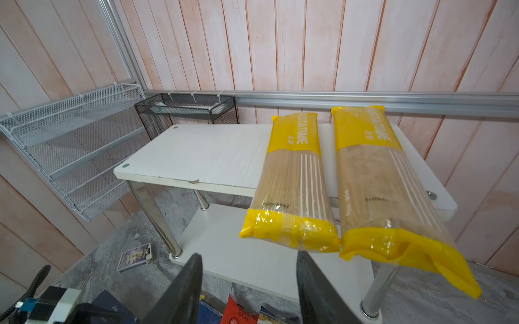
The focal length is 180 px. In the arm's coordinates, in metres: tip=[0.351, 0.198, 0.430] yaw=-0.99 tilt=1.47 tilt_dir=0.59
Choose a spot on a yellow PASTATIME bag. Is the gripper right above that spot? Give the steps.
Yellow PASTATIME bag: pixel (392, 226)
Where the gripper would land: (256, 306)
Offset right in the picture ≈ 0.112 m
Offset up in the picture ≈ 0.040 m
Picture right, in the arm's axes = (cos(yaw), sin(yaw)) = (cos(-0.99), sin(-0.99)) = (0.549, -0.836)
Picture up, in the arm's axes = (-sin(yaw), cos(yaw)) = (0.836, 0.549)
Move = offset right · picture right + offset up · picture up = 0.112 · (0.549, -0.836) + 0.040 · (0.836, 0.549) = (0.095, -0.072) m
New position = tip + move = (0.351, 0.198) + (0.095, -0.072) = (0.446, 0.126) m
Distance to move = √(0.095² + (-0.072)²) = 0.119 m
Lined up (within 0.02 m)? 0.119 ≥ 0.02, so no
